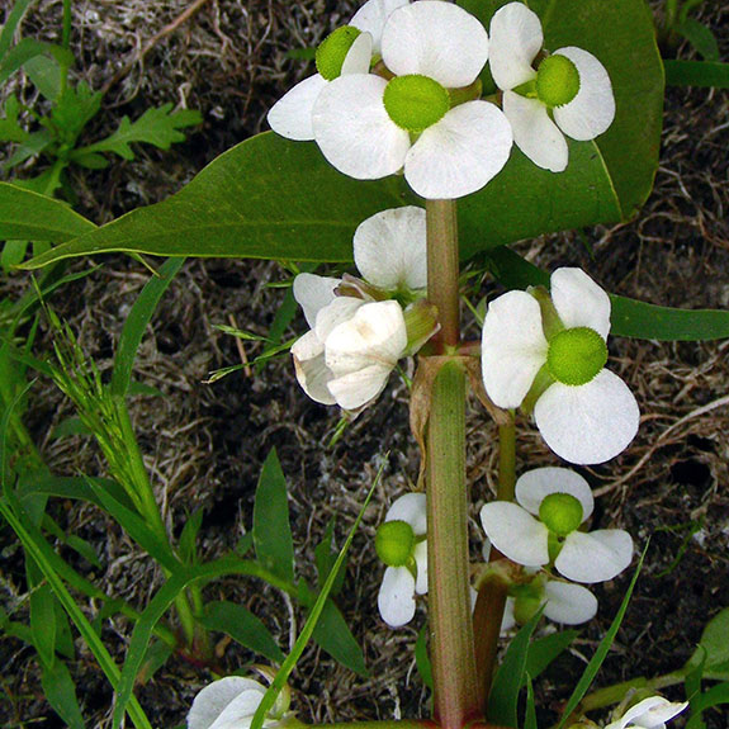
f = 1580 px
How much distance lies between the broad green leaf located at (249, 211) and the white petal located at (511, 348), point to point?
The segment joining the broad green leaf located at (249, 211) and the white petal located at (511, 348) has a length of 4.8 centimetres.
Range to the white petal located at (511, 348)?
Seen from the camera, the white petal located at (511, 348) lies at a depth of 22.8 centimetres.
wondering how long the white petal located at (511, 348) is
From one end to the other, the white petal located at (511, 348) is roughly 1.7 centimetres.
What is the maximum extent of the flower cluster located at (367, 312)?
From one end to the other, the flower cluster located at (367, 312) is roughly 3.1 centimetres.
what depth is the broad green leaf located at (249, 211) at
The distance between the camera and the broad green leaf located at (249, 211) comes out to 24.4 centimetres.
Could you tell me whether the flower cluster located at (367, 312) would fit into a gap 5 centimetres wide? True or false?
true
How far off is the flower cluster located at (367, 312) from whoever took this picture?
From where the picture was taken, the flower cluster located at (367, 312) is about 22.1 centimetres away.
